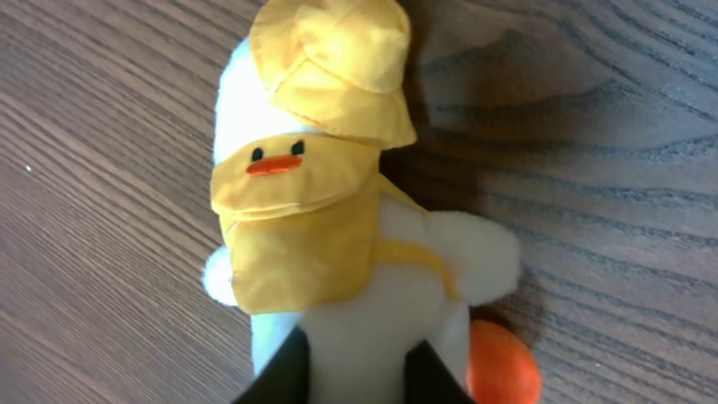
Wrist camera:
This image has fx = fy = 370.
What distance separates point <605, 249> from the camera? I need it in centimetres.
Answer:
11.3 cm or so.
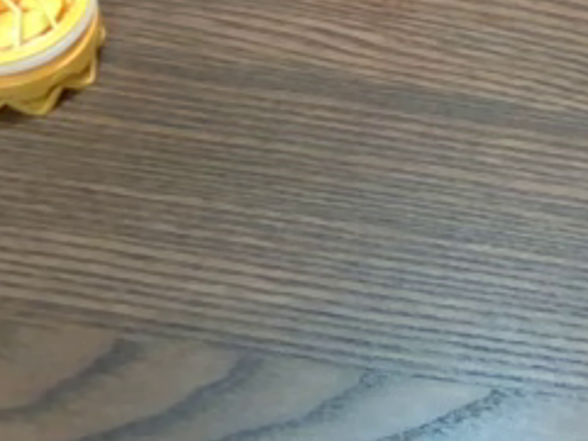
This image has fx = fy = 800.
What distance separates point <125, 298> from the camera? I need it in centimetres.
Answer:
20.4 cm or so.
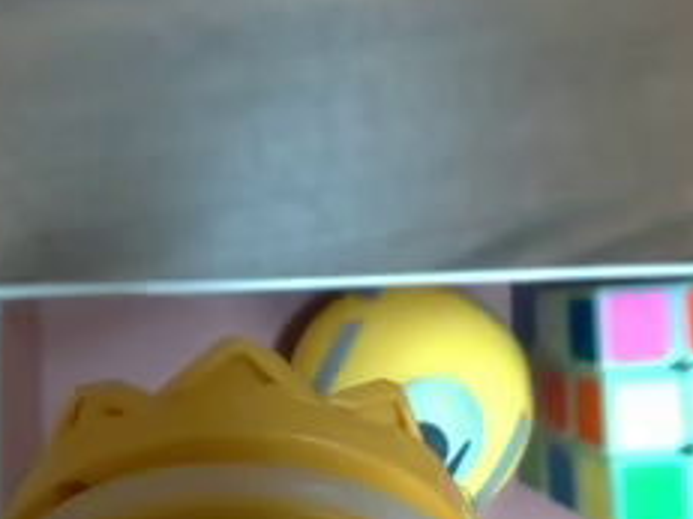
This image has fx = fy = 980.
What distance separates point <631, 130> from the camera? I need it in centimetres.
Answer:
28.8 cm or so.
